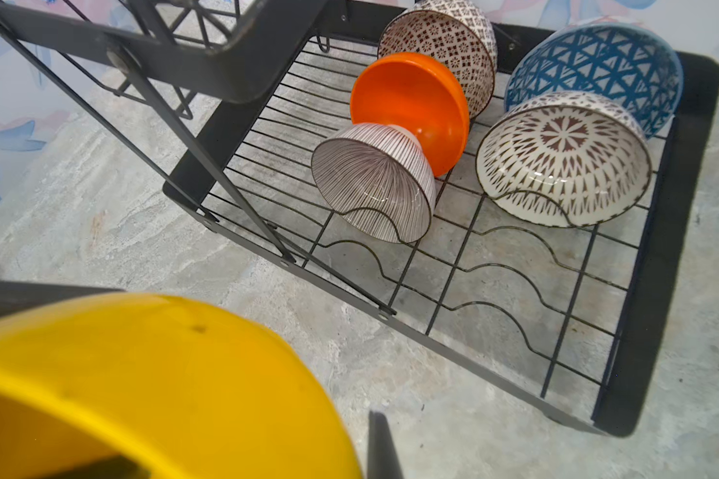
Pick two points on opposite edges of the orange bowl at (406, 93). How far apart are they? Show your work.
True size ≈ 10.2 cm
Edges: (364, 70), (466, 138)
Size in pixels = √((466 - 364)² + (138 - 70)²) = 123 px
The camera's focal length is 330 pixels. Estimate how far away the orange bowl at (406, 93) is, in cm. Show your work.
Depth = focal length · true size / size in pixels = 330 · 10.2 / 123 = 27.4 cm
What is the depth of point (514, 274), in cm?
29.2
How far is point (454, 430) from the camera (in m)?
0.26
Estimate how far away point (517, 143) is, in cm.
28.6
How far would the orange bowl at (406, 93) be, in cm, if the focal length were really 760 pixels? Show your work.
Depth = focal length · true size / size in pixels = 760 · 10.2 / 123 = 63.0 cm
